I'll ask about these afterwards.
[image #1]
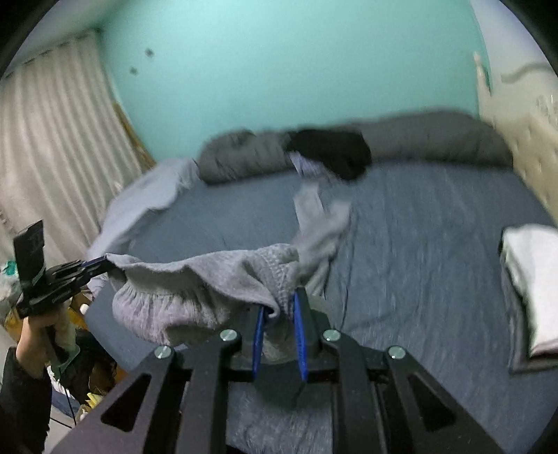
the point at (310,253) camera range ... 56.0 centimeters
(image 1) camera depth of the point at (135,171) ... 157.0 centimeters
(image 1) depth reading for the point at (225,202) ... 101.0 centimeters
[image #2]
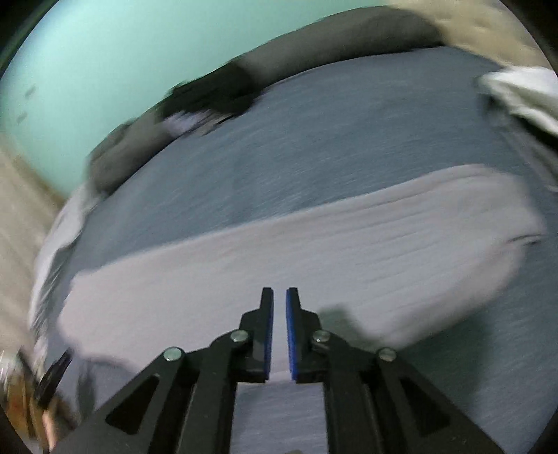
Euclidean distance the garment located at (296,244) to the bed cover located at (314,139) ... 21.7 centimeters
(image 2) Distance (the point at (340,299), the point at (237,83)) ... 71.4 centimeters
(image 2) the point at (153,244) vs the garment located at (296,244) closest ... The garment located at (296,244)
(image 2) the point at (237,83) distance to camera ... 56.4 centimeters
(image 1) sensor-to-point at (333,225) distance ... 61.5 centimeters
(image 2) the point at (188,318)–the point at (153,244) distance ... 21.1 centimeters
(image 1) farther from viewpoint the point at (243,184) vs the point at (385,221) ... The point at (243,184)
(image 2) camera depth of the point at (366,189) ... 24.4 centimeters
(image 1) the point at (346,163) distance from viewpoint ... 82.1 centimeters
